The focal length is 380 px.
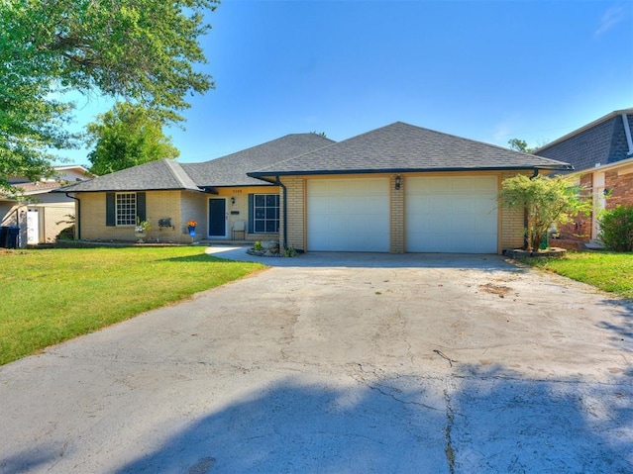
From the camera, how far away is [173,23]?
1188 centimetres

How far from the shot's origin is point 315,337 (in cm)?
439

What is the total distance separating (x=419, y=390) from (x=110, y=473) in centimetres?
216

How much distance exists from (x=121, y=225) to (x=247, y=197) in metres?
6.25

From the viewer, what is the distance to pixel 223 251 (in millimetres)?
13910

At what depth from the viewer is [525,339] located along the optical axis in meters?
4.13

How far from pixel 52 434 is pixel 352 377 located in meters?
2.20

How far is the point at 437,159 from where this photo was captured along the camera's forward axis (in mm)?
11692

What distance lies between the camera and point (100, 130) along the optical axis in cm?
3388

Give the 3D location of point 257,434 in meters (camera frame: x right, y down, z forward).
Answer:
(-0.38, 1.28, 2.46)

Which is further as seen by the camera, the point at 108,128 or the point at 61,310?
the point at 108,128

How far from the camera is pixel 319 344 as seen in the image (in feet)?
13.6

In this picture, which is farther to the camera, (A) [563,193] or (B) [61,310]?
(A) [563,193]

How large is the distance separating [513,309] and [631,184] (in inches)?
449

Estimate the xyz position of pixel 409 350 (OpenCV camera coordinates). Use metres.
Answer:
(0.95, 1.17, 3.90)

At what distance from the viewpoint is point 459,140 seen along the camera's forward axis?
13014 mm

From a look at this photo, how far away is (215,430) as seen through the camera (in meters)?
2.51

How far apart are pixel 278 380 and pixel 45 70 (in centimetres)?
1175

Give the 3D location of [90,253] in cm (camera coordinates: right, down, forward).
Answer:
(-828, 62, 1393)

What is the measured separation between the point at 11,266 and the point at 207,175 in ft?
32.0

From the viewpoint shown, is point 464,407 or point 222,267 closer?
point 464,407

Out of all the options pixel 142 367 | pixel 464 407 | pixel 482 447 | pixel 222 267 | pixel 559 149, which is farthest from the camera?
pixel 559 149

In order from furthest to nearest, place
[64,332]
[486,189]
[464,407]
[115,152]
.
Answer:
1. [115,152]
2. [486,189]
3. [64,332]
4. [464,407]
